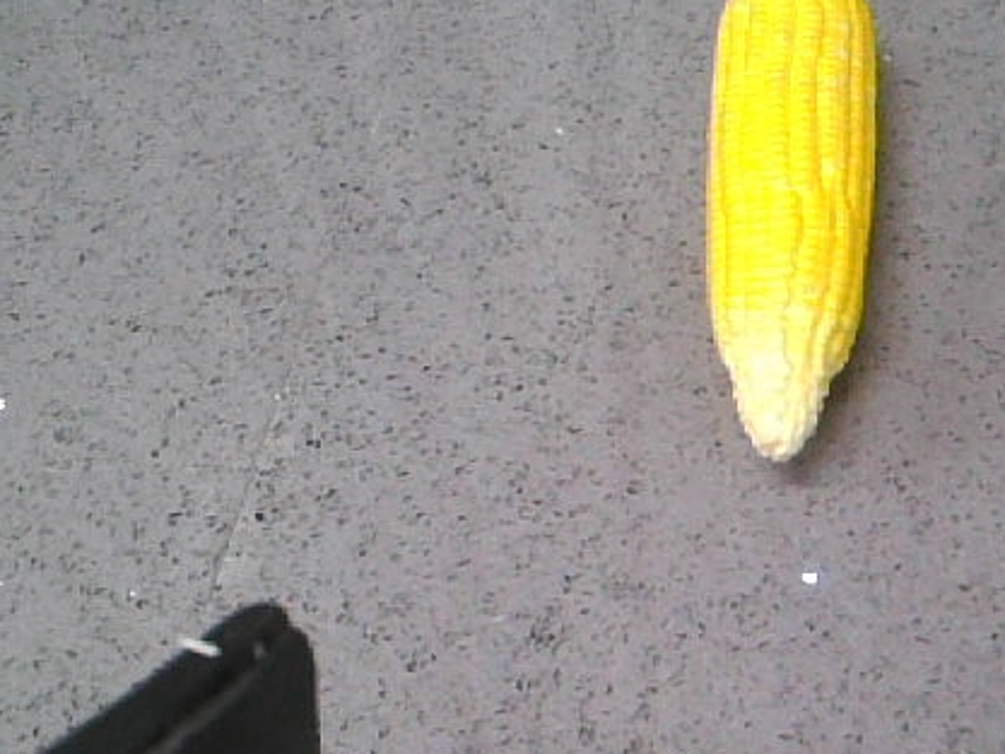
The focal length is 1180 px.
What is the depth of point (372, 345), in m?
0.345
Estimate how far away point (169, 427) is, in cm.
32.7
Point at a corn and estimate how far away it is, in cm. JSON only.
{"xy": [791, 131], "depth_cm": 33.3}
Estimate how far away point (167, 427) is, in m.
0.327
